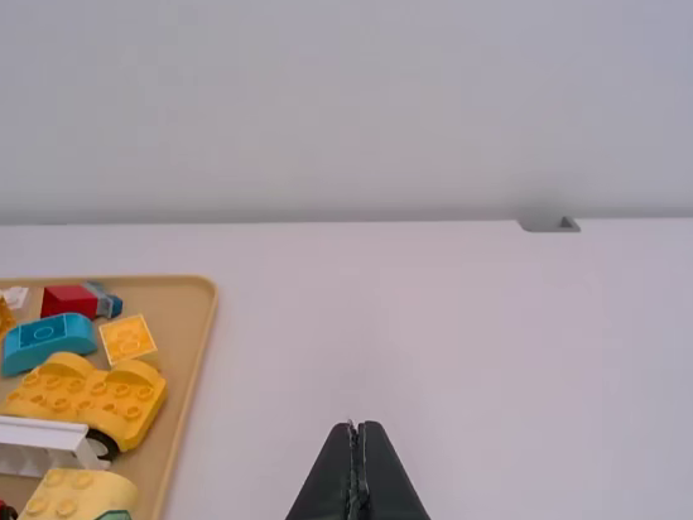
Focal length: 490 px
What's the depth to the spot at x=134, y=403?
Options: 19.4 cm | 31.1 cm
31.1 cm
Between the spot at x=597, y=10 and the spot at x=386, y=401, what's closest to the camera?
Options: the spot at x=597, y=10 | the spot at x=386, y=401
the spot at x=386, y=401
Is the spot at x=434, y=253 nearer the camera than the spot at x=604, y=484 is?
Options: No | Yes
No
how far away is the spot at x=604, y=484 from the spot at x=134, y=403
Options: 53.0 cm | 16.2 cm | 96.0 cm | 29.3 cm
29.3 cm
